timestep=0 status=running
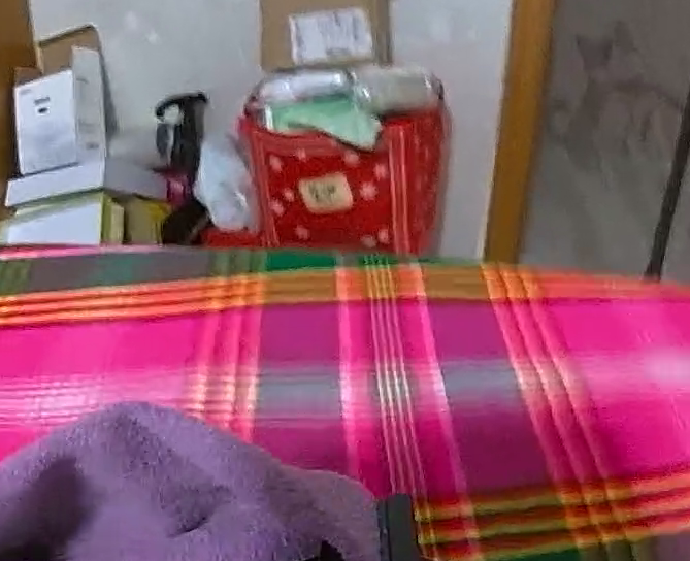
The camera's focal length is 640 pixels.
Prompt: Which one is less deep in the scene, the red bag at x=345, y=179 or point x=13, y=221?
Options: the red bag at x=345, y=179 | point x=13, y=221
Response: the red bag at x=345, y=179

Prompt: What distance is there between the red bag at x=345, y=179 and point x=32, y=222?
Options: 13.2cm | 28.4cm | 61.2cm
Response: 61.2cm

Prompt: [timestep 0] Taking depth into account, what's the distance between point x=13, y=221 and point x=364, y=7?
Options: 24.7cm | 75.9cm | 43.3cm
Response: 75.9cm

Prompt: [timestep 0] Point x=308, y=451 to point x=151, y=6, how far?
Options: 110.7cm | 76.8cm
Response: 110.7cm

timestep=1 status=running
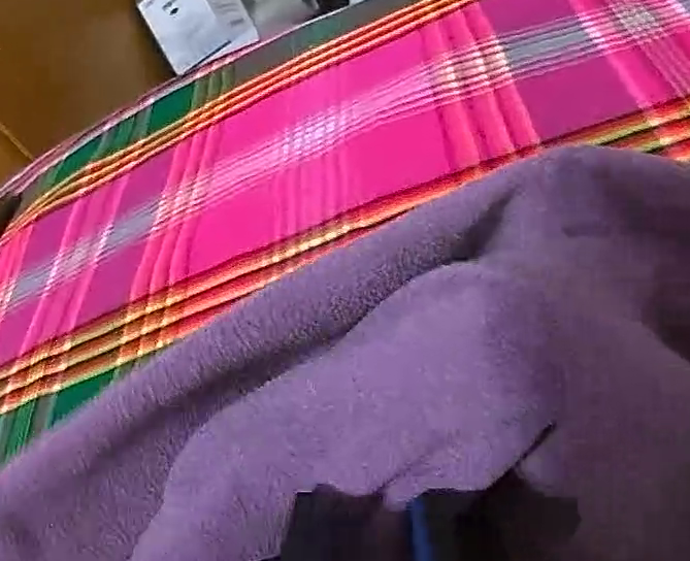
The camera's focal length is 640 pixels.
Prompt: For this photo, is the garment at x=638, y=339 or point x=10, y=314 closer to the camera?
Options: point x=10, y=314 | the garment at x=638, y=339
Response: the garment at x=638, y=339

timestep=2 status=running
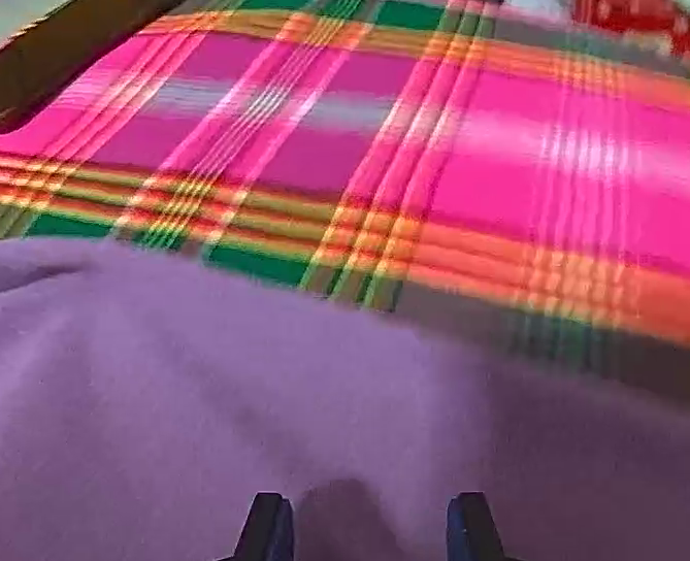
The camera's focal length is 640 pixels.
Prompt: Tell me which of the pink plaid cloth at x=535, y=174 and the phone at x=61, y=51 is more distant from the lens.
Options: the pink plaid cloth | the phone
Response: the phone

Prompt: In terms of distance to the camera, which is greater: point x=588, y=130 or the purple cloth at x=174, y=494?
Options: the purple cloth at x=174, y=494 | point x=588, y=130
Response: point x=588, y=130

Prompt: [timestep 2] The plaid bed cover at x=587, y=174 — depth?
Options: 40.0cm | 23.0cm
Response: 23.0cm

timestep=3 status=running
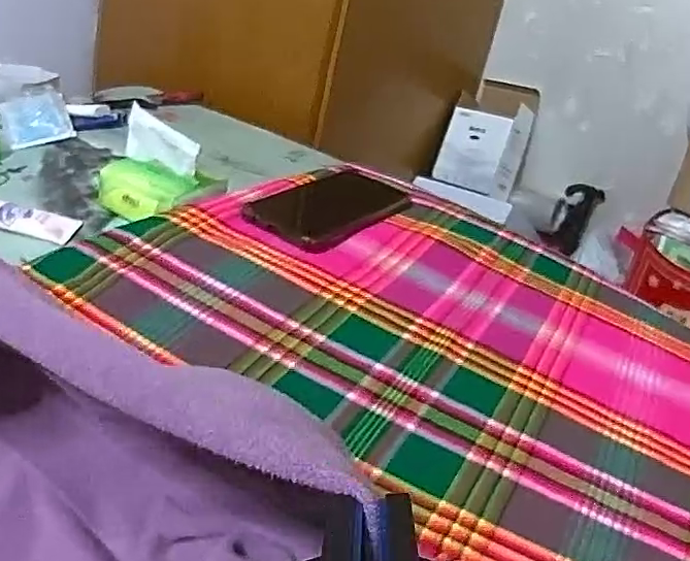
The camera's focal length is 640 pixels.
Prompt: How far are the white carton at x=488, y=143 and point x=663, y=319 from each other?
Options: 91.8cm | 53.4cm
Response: 91.8cm

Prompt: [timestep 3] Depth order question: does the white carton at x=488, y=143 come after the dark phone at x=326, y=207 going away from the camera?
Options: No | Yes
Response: Yes

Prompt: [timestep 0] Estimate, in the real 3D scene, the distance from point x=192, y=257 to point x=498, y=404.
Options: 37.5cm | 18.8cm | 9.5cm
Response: 18.8cm

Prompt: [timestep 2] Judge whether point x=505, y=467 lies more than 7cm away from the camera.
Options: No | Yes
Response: Yes

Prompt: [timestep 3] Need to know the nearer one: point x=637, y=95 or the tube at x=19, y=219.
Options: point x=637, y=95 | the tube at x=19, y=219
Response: the tube at x=19, y=219

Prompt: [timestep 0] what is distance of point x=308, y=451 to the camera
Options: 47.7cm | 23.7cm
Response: 23.7cm

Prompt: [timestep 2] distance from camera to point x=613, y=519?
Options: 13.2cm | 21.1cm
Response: 13.2cm

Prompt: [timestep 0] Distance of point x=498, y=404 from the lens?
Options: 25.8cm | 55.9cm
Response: 25.8cm

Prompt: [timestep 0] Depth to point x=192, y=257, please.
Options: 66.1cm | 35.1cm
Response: 35.1cm

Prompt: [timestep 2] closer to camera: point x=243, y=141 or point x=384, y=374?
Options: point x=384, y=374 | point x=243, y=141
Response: point x=384, y=374

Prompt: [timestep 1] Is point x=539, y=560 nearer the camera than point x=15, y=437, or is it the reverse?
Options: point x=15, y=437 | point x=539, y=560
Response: point x=539, y=560

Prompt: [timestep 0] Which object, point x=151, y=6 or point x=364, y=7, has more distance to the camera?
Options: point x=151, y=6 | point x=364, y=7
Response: point x=151, y=6

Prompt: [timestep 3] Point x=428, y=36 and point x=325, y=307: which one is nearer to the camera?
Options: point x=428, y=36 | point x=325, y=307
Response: point x=325, y=307

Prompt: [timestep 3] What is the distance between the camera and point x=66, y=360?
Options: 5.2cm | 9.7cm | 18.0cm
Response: 18.0cm

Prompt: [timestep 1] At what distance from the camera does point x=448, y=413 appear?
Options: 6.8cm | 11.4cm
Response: 11.4cm

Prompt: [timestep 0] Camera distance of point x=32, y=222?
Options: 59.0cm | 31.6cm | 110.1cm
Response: 110.1cm

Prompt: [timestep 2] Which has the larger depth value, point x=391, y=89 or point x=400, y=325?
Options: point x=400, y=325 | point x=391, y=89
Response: point x=391, y=89

